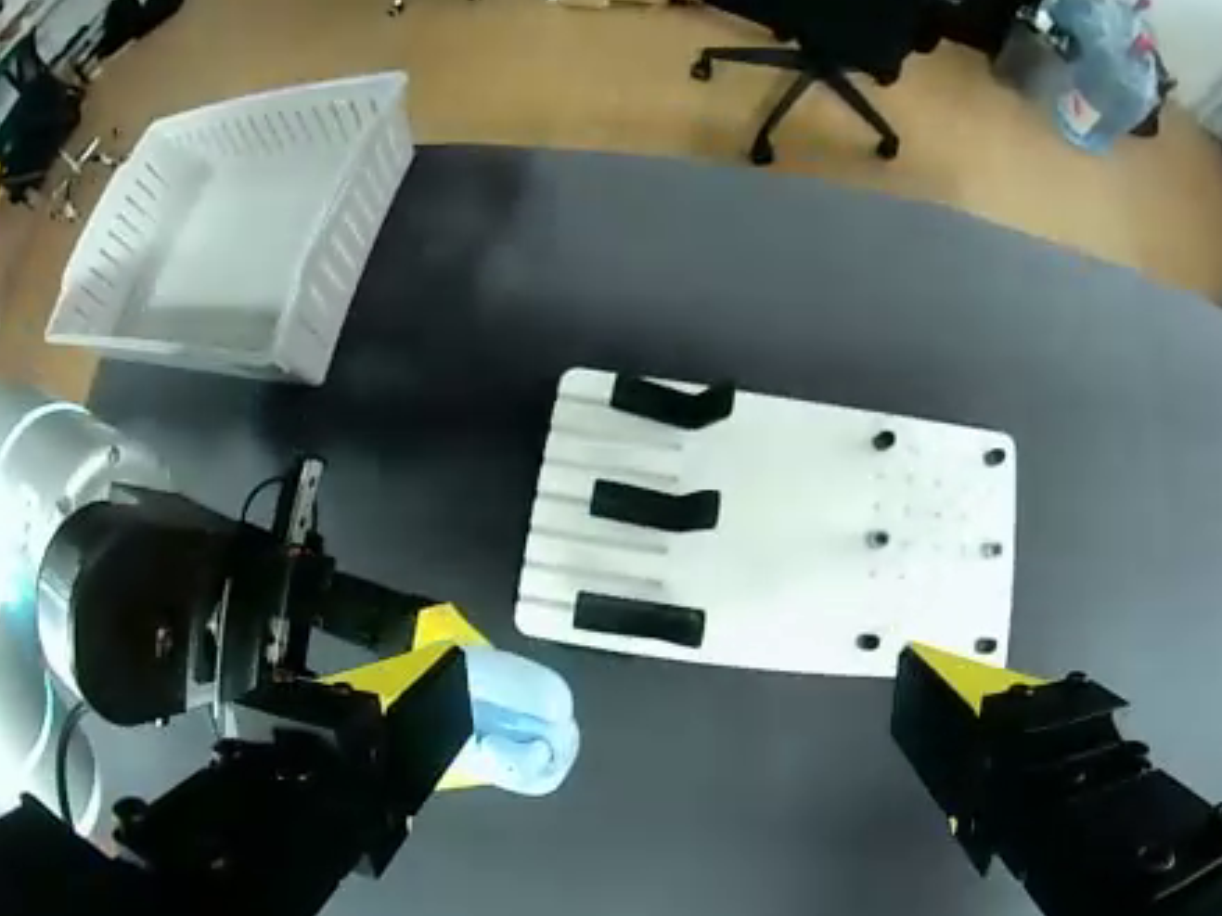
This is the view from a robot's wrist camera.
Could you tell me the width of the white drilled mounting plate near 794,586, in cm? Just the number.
15.7

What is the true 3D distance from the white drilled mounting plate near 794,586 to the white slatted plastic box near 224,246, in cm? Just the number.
55.4

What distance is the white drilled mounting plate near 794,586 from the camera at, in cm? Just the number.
32.5

